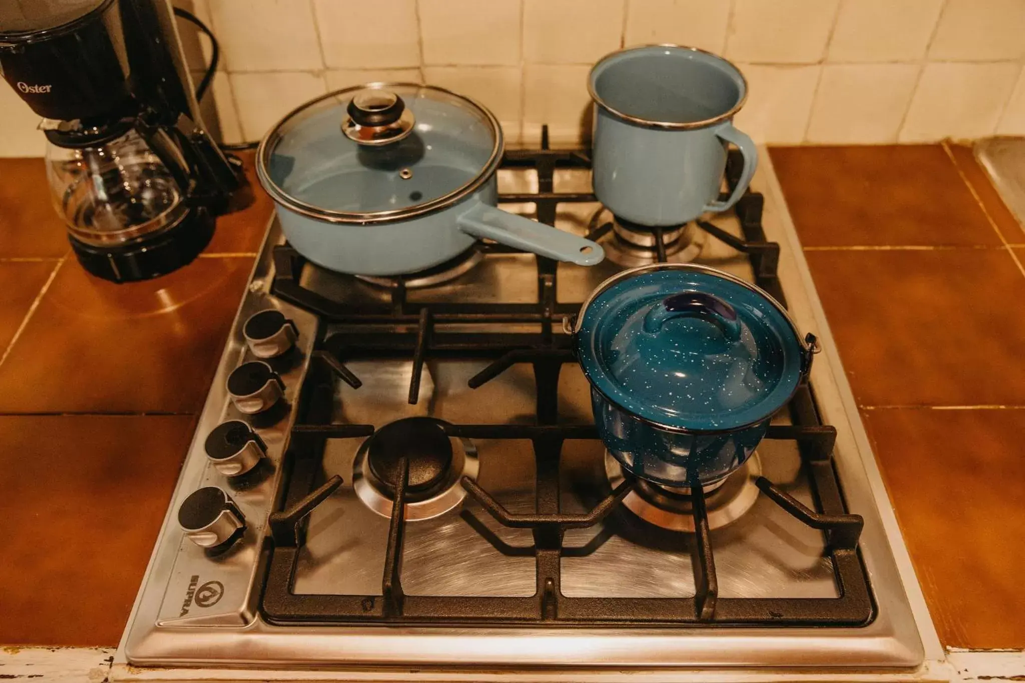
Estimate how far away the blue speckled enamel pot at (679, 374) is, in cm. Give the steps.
Endpoints: (576, 350), (815, 350)
True size ≈ 16.4 cm
Size in the image = 815 − 576 = 239 px
Focal length ≈ 750 px
Distance = focal length × true size ÷ size in the image = 750 × 16.4 ÷ 239 = 51.5 cm
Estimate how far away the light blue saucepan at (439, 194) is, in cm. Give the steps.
Endpoints: (259, 148), (604, 255)
True size ≈ 34.0 cm
Size in the image = √((604 − 259)² + (255 − 148)²) = 361 px
Distance = focal length × true size ÷ size in the image = 750 × 34.0 ÷ 361 = 70.6 cm
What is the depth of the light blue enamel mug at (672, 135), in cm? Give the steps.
Endpoints: (669, 44), (669, 227)
True size ≈ 17.8 cm
Size in the image = 227 − 44 = 183 px
Distance = focal length × true size ÷ size in the image = 750 × 17.8 ÷ 183 = 73.0 cm
